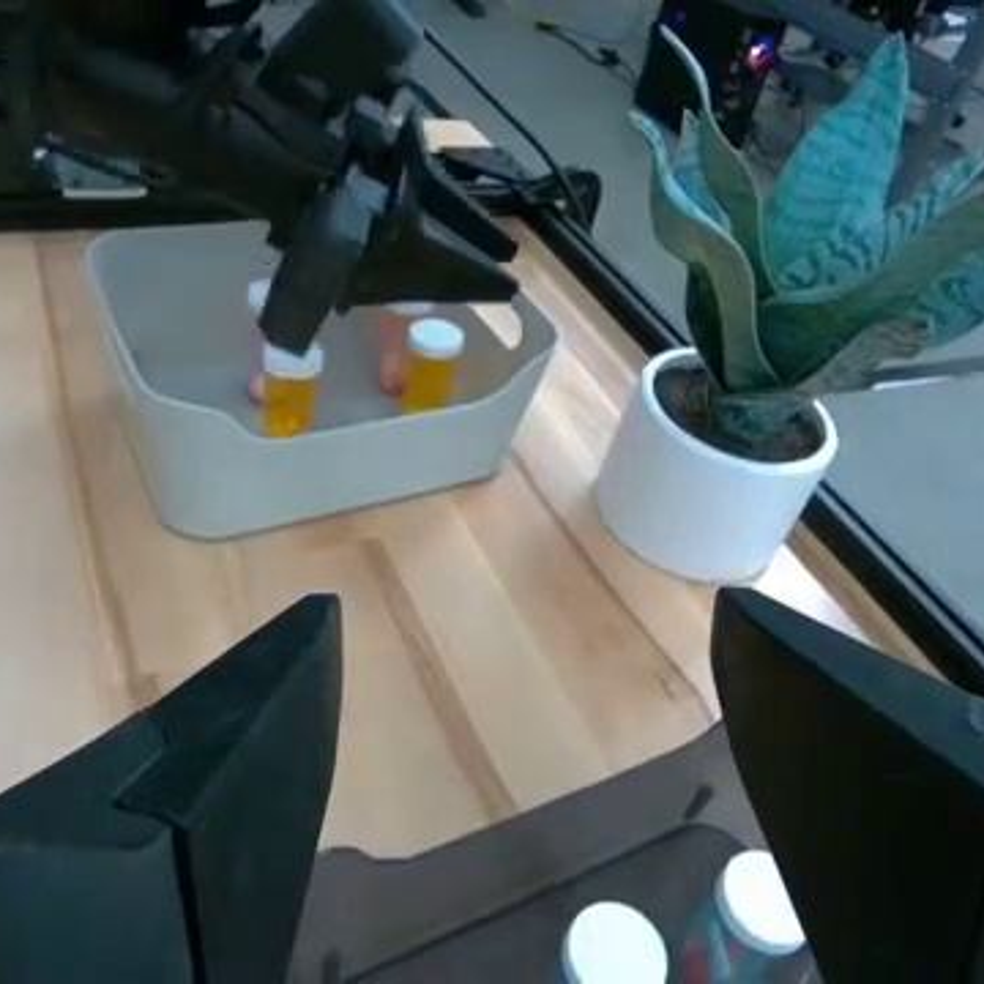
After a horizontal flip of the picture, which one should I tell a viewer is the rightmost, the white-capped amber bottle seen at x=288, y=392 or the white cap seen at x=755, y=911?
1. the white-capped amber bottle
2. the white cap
1.
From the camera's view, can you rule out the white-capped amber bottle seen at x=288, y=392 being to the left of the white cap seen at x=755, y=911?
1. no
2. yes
1.
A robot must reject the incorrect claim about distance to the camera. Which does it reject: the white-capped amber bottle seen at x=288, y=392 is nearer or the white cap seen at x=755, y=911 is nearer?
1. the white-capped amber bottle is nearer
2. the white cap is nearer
1.
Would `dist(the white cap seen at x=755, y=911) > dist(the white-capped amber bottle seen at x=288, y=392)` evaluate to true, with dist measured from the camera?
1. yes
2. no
2.
